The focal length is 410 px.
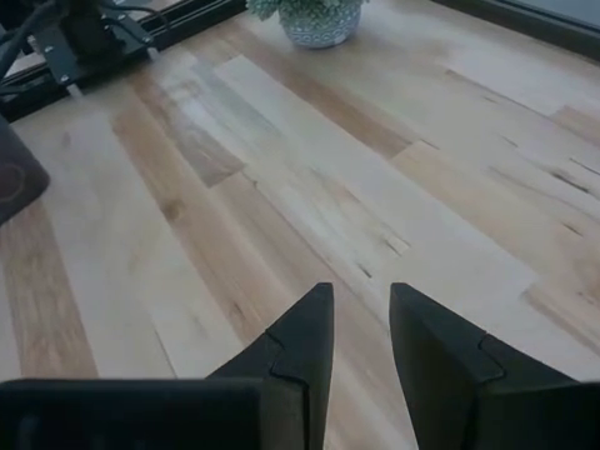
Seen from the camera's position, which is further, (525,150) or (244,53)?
(244,53)

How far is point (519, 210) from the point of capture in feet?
0.922

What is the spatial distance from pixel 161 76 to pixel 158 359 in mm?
367

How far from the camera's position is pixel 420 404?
0.264 feet

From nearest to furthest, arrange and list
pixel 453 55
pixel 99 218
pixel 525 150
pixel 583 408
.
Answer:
pixel 583 408 → pixel 525 150 → pixel 99 218 → pixel 453 55

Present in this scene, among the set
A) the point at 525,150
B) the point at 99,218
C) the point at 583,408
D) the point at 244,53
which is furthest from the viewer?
the point at 244,53

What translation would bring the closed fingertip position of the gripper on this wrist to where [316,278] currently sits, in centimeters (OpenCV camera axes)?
(-0.5, 1.8, 17.4)

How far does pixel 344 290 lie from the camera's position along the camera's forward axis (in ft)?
0.893

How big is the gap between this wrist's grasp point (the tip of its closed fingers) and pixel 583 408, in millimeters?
72

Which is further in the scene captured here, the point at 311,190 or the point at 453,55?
the point at 453,55

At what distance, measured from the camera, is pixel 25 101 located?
1.689 ft

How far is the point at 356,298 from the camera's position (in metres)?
0.267

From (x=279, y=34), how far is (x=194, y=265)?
0.345 metres

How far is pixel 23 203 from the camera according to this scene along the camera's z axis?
391 mm

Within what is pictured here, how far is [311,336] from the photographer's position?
73 millimetres

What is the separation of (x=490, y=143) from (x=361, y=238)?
14.0 cm

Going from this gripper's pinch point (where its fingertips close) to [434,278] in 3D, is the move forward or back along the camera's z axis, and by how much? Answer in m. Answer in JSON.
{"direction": "forward", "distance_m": 0.155}

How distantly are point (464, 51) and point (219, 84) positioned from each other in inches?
10.66

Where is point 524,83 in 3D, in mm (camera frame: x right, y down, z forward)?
(209, -132, 365)

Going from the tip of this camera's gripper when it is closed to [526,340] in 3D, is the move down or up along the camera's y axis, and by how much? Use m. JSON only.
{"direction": "down", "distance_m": 0.048}

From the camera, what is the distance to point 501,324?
9.25 inches

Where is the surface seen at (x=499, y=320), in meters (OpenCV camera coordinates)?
(0.120, 0.058, 0.237)

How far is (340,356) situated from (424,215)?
0.400ft

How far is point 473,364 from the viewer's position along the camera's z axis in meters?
0.062

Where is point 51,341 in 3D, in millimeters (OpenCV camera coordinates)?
(-177, 84, 298)

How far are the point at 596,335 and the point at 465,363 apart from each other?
0.216m

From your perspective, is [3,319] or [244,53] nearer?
[3,319]
